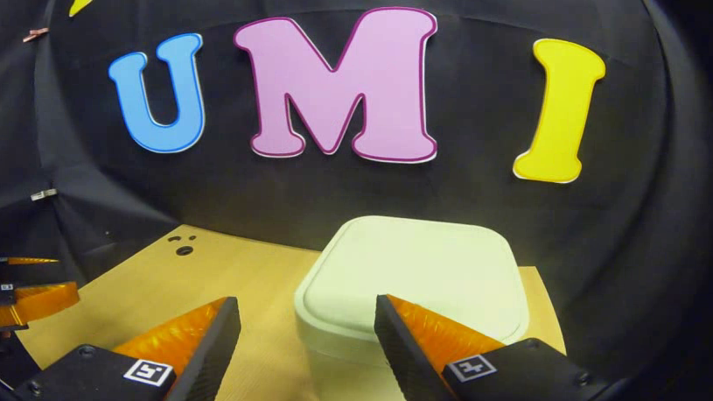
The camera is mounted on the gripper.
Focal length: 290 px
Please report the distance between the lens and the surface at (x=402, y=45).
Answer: 37 cm
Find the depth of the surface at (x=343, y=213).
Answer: 60 cm
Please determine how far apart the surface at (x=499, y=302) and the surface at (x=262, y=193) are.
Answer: 54 cm
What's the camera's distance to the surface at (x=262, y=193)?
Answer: 61 cm
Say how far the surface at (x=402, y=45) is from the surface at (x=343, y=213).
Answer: 39 cm
